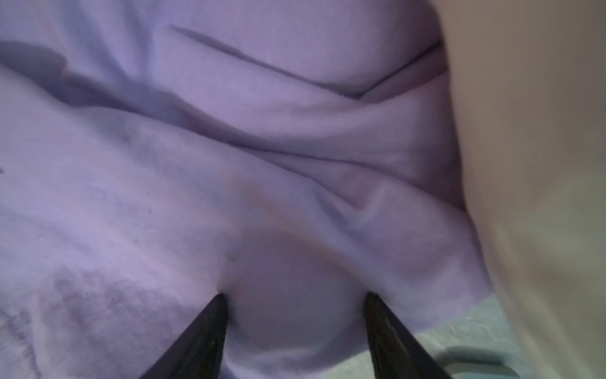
1. How much distance separates the camera from the cloth at (147, 171) (centimetres)? Digits only.
7.9
2. Please tell me the depth of the spot at (266, 29) as seen from the camera. [centimetres] Digits only.
7.6
3. How far into the scene is the spot at (62, 199), counting from the camera (centimetres)? Digits only.
8.5
4. how about the spot at (362, 163), is it farther than 10 cm from the camera
Reply YES or NO.
NO
